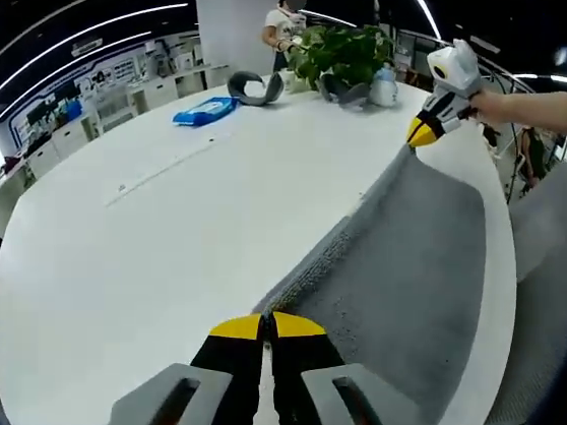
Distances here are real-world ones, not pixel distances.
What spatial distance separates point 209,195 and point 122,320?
0.19 meters

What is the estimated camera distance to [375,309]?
0.15m

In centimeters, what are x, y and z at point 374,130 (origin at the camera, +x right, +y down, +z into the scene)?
(21.0, -18.8, 43.8)

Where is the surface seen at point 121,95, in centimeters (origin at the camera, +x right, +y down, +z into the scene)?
(-181.9, -135.0, 164.4)

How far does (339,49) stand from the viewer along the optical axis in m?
0.51

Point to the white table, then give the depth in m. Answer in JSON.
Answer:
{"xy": [161, 233], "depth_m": 0.224}

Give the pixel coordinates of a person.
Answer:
(285, 24)

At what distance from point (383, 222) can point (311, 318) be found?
0.14 m

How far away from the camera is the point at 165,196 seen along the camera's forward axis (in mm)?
276

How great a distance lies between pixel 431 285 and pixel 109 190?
490mm

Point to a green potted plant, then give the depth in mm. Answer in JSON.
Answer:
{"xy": [343, 55], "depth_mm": 518}

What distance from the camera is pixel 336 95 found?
599 millimetres

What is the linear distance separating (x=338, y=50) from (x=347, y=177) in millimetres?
504

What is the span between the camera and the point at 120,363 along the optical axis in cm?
11.1

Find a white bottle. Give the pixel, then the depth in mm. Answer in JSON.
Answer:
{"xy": [384, 90], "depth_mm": 565}

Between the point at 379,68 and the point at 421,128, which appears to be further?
the point at 379,68

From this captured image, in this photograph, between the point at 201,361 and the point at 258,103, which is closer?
the point at 201,361

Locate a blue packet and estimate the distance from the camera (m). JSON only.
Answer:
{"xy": [204, 112], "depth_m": 0.473}

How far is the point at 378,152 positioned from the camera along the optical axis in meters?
0.36

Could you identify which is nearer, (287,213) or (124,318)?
(124,318)

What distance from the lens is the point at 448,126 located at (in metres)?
0.23

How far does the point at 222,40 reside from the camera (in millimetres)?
2376
